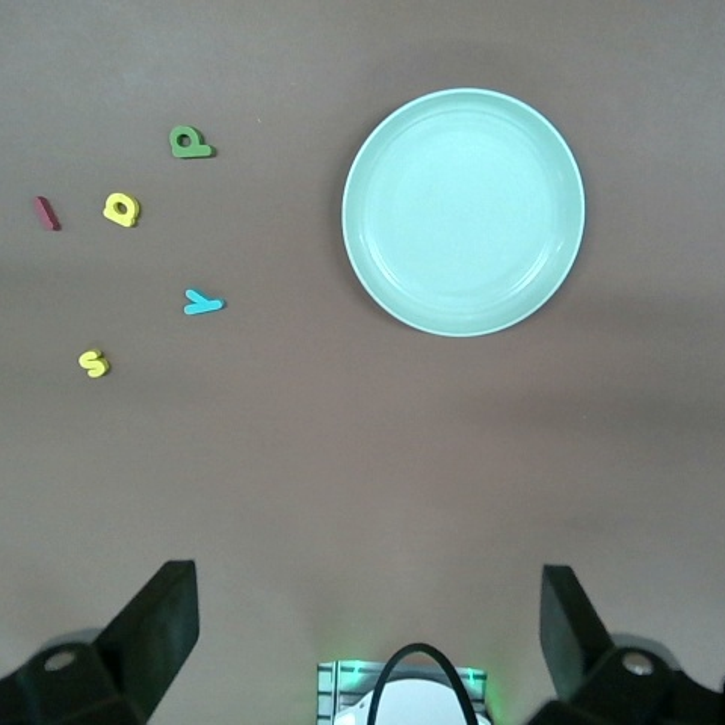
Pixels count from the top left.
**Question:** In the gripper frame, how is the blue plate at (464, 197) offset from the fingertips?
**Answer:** You'd move 57 millimeters to the right, 162 millimeters up and 348 millimeters forward.

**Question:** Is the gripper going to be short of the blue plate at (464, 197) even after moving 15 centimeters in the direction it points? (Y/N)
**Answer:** Y.

